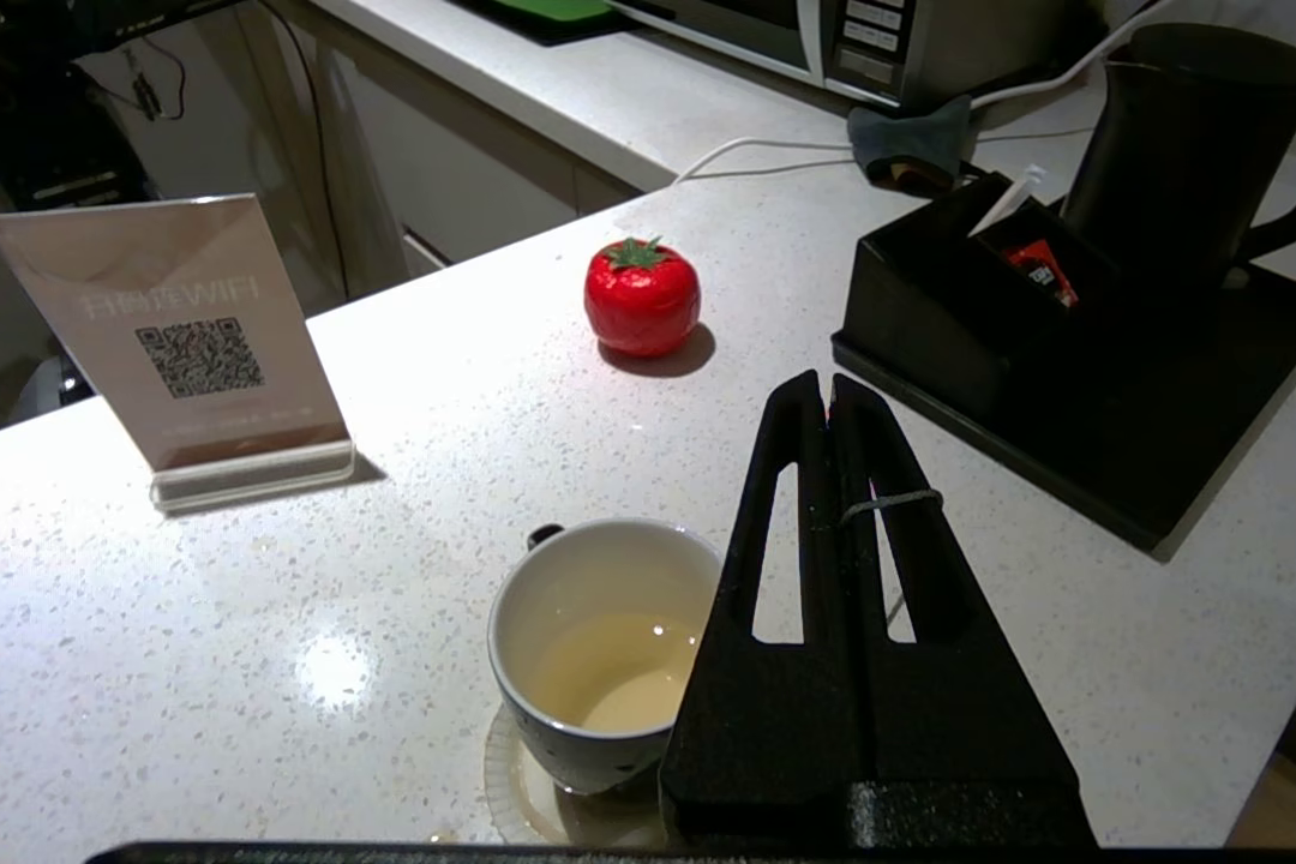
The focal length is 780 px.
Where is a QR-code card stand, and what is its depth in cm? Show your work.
Location: (157, 283)
Endpoints: (117, 206), (237, 499)
Apparent span = √((237 - 117)² + (499 - 206)²) = 317 px
Physical span ≈ 15.8 cm
Depth = focal length × physical span / apparent span = 780 × 15.8 / 317 = 38.9 cm
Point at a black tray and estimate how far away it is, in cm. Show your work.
Location: (1107, 394)
Endpoints: (904, 217), (1247, 429)
Apparent span = √((1247 - 904)² + (429 - 217)²) = 403 px
Physical span ≈ 26.0 cm
Depth = focal length × physical span / apparent span = 780 × 26.0 / 403 = 50.3 cm
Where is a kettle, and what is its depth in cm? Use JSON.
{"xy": [1213, 85], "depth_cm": 46.5}
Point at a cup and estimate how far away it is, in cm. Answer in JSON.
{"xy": [605, 598], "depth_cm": 31.1}
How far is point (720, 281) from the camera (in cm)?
59.9
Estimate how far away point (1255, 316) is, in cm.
58.7
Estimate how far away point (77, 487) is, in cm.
41.7
